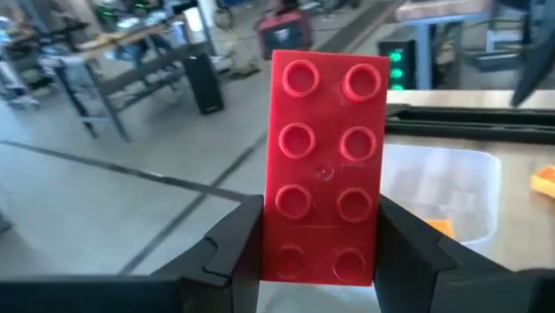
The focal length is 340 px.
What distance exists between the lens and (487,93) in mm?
601

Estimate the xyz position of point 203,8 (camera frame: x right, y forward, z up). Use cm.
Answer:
(-90.7, 410.1, 181.6)

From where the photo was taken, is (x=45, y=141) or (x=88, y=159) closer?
(x=88, y=159)

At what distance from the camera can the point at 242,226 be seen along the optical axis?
8.0 cm

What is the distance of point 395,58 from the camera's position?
2197 millimetres

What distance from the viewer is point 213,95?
315.3 cm

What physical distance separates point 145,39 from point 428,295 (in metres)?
3.84

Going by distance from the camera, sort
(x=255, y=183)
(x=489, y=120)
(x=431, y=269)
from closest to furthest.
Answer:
(x=431, y=269) → (x=489, y=120) → (x=255, y=183)

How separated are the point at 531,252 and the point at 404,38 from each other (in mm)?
2096

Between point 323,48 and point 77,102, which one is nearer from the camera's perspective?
point 77,102

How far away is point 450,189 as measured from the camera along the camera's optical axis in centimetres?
42.1

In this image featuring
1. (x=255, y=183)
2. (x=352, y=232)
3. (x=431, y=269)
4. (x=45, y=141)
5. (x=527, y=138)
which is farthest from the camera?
(x=45, y=141)

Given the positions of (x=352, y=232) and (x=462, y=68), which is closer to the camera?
(x=352, y=232)

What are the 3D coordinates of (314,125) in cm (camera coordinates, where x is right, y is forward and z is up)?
(1.0, 9.0, 0.8)

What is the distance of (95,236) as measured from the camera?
202.2 cm

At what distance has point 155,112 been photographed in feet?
11.77

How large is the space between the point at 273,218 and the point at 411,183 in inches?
15.67

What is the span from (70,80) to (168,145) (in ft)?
4.64

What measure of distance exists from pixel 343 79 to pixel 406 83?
2.36m

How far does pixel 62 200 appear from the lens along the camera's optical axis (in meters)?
2.48

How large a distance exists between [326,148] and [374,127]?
14mm

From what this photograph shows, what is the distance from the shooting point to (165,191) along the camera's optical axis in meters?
2.24

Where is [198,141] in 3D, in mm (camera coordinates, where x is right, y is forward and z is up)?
(-648, 2766, 127)
